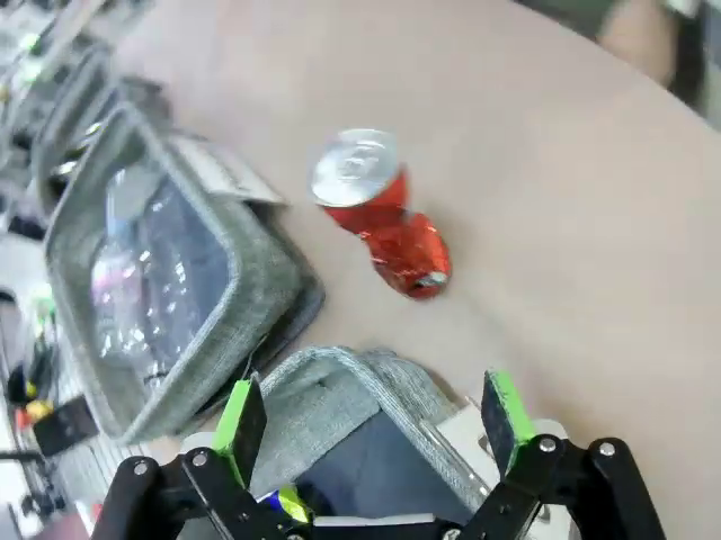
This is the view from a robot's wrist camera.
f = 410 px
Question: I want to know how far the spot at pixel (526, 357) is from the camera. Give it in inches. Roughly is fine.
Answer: 10

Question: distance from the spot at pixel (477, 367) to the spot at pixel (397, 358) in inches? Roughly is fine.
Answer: 2

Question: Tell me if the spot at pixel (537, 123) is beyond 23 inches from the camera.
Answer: no

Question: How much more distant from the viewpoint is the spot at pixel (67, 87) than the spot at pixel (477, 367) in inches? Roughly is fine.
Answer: 10

